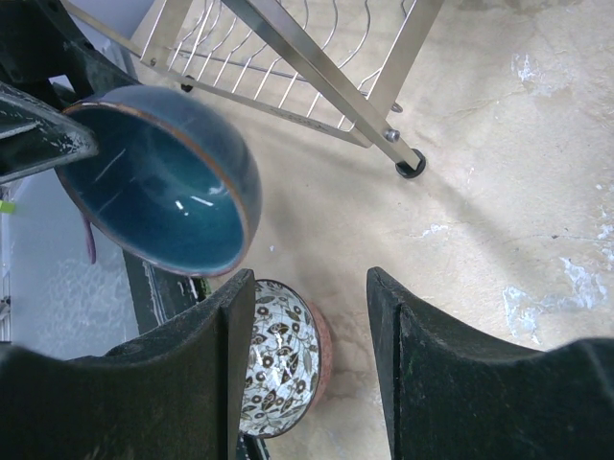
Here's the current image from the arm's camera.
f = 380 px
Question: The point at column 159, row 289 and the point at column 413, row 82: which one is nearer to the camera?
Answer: the point at column 413, row 82

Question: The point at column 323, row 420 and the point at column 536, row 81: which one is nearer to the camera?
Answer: the point at column 536, row 81

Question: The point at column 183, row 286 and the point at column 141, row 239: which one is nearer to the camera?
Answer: the point at column 141, row 239

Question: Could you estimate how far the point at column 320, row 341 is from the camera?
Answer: 0.27 metres

